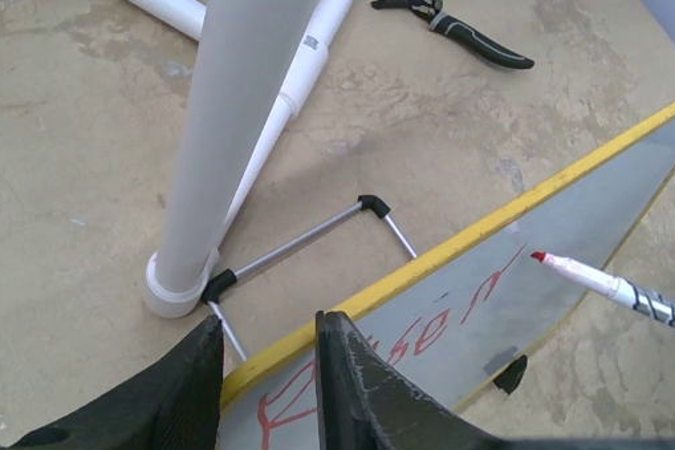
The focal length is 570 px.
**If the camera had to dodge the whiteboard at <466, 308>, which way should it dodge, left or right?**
left

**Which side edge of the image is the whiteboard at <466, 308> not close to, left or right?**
left

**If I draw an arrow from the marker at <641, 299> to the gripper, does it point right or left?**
left

